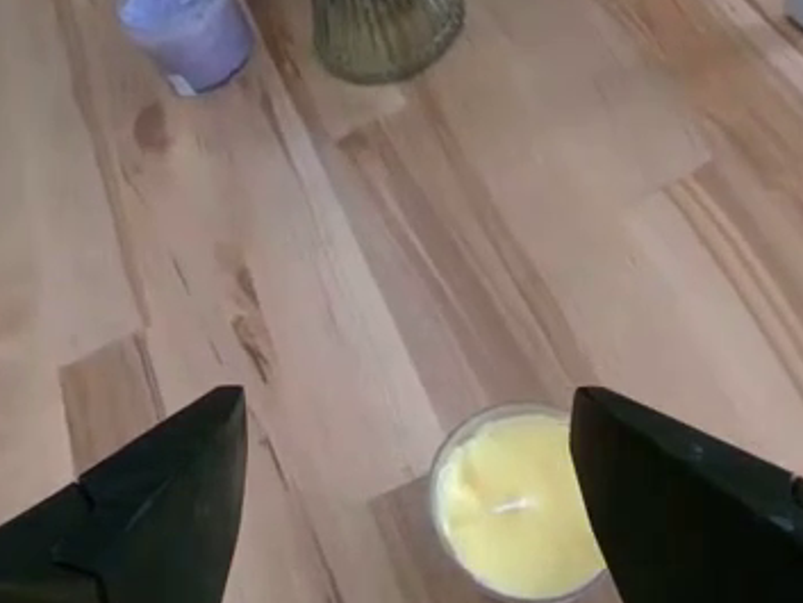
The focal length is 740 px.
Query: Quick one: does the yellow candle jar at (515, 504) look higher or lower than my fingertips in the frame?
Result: Lower
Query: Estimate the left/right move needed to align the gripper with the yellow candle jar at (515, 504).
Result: Right 1.2 in
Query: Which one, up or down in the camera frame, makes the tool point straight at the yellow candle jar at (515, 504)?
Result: Down
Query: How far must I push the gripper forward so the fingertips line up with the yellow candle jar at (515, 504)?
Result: 2.6 in
